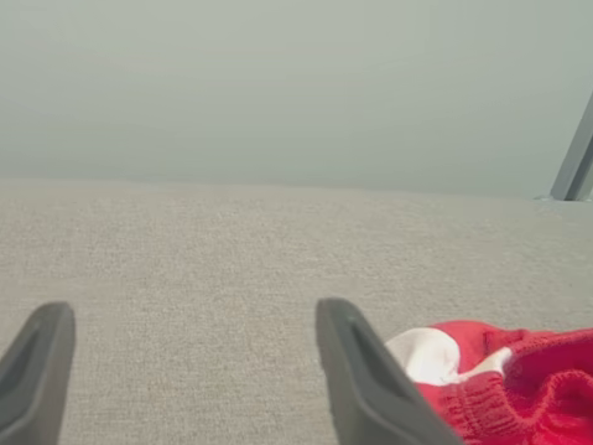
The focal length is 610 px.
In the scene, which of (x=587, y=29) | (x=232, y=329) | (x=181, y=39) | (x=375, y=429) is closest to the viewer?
(x=375, y=429)

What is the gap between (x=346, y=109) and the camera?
80.7 cm

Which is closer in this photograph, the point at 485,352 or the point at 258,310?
the point at 485,352

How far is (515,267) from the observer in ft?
1.36

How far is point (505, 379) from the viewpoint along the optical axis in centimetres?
24.7

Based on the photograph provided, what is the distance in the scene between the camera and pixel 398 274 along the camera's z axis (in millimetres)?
379

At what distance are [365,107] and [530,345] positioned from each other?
591mm

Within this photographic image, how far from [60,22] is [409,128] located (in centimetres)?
45.4

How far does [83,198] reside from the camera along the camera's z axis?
1.414 feet

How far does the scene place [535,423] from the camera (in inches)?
9.16

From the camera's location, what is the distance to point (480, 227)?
0.47m

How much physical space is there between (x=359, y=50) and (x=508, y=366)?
591mm

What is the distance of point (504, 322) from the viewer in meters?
0.35

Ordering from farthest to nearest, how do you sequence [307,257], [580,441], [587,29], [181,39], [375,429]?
1. [587,29]
2. [181,39]
3. [307,257]
4. [580,441]
5. [375,429]

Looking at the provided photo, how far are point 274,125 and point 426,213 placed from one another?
0.36m

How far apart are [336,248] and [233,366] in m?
0.14

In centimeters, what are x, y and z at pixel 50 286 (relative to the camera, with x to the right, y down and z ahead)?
(-13.2, 3.4, 31.1)

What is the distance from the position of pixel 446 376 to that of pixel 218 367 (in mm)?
99

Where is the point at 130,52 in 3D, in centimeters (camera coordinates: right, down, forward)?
(-19.6, -20.0, 71.5)

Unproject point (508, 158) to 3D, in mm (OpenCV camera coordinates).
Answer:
(285, -86, 893)

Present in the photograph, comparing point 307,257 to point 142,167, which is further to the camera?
point 142,167

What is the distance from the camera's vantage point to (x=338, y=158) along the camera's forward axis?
837mm

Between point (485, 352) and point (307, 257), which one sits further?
point (307, 257)
